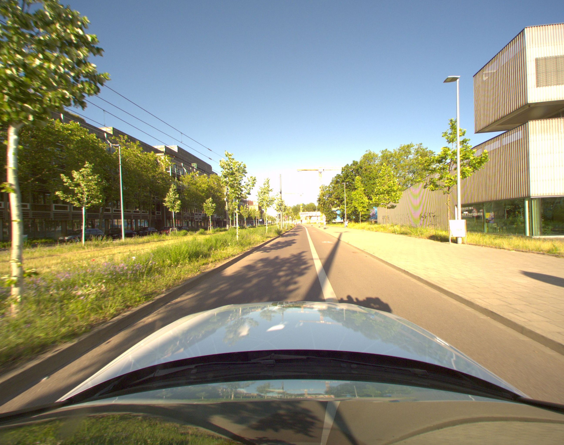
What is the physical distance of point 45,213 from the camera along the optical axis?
31.8m

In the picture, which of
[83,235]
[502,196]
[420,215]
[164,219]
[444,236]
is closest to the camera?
[444,236]

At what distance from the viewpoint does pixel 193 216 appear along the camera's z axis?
228 ft

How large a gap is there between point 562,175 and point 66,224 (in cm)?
5900

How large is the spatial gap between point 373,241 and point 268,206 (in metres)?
12.5

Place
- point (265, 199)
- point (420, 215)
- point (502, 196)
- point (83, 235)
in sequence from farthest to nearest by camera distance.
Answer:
1. point (420, 215)
2. point (265, 199)
3. point (502, 196)
4. point (83, 235)

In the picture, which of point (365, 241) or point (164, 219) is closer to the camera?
point (365, 241)

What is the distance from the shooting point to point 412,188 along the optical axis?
30950mm

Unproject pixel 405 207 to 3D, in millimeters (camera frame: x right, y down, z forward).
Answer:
(19125, -2121, 33843)

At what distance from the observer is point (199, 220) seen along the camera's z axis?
75.3 meters

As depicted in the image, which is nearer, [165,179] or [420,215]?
[420,215]

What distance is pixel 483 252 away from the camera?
8.12m

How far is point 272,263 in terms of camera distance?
7.94m

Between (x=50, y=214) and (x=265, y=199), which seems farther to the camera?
(x=50, y=214)

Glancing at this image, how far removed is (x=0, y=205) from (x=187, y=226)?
40375 mm

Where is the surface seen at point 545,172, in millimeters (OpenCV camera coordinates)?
(16610, -3099, 13506)

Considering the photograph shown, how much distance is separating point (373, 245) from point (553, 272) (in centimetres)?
714

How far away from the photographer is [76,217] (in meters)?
36.2

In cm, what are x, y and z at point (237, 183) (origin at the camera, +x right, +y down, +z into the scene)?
(-301, -229, 1299)

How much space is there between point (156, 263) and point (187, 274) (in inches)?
47.0

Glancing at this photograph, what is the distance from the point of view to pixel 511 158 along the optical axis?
1490cm

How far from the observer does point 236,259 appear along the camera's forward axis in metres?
8.35

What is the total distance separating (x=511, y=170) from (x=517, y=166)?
0.48m
